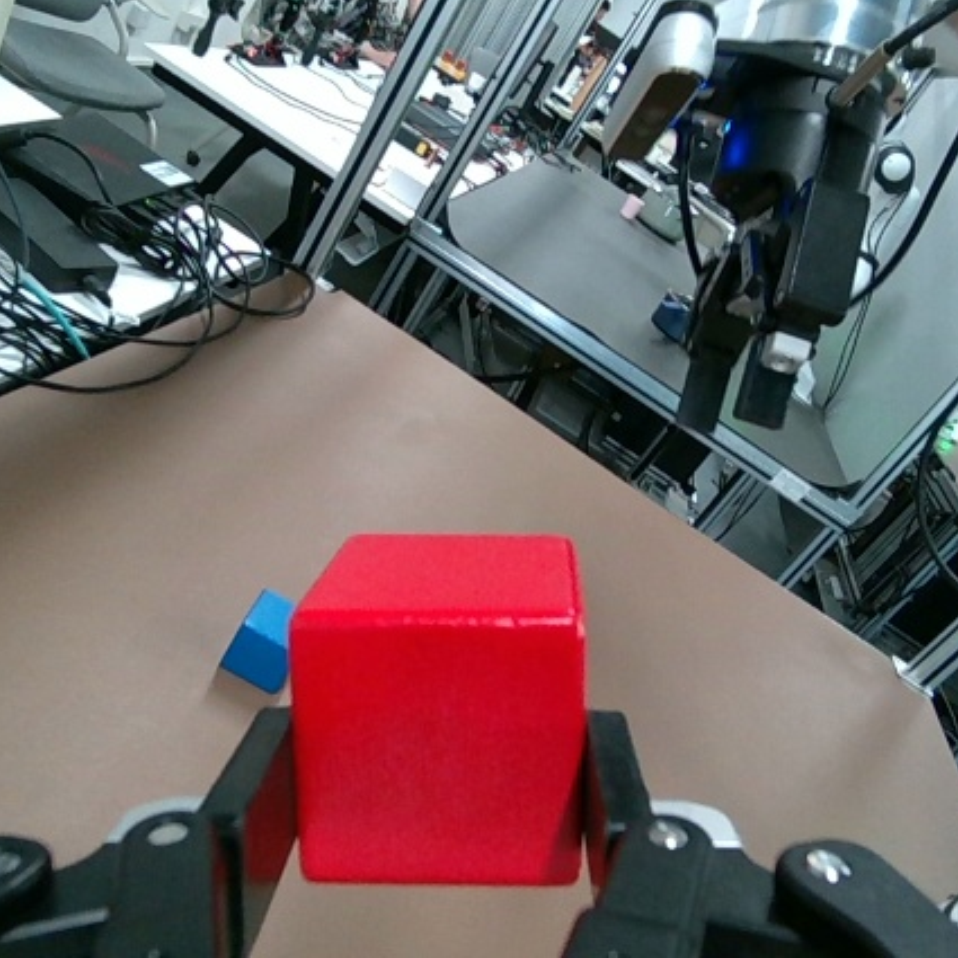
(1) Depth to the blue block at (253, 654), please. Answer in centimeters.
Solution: 68 cm
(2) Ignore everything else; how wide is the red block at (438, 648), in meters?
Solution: 0.05 m
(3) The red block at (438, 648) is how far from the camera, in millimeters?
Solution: 145 mm
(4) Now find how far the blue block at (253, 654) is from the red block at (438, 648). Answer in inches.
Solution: 23 in
